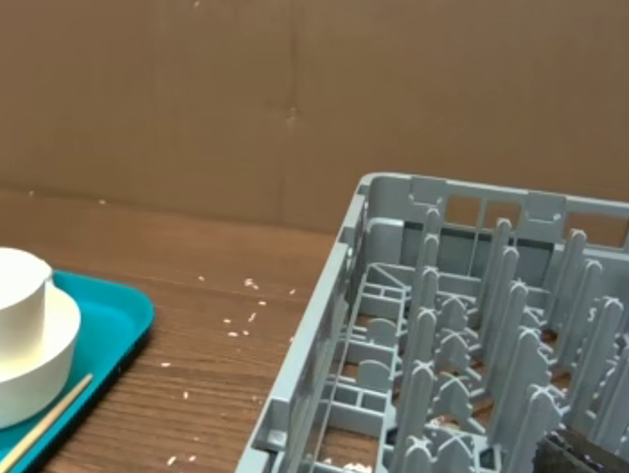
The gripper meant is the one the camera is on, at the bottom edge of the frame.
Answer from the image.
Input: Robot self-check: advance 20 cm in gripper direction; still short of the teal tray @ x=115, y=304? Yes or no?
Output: yes
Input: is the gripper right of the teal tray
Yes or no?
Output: yes
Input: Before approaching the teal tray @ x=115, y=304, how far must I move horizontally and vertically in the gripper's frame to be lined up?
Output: 11.3 cm to the left and 17.0 cm down
